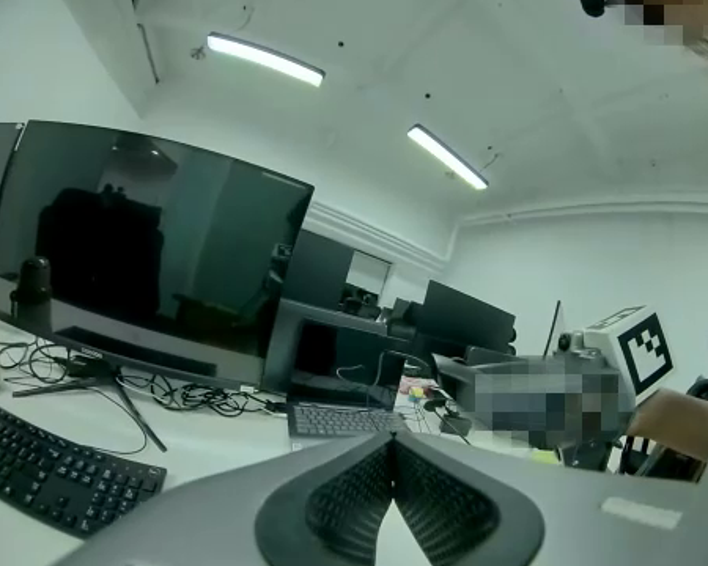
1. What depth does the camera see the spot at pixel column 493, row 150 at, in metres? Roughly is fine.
roughly 2.46 m
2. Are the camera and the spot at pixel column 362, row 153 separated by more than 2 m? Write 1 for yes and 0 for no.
1
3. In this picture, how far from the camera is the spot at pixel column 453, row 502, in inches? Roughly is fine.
roughly 2 in
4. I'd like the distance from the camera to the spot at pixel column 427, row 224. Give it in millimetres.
roughly 3614 mm
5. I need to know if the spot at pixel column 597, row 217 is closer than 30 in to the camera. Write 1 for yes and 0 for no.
0
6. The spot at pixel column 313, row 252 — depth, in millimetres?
roughly 760 mm
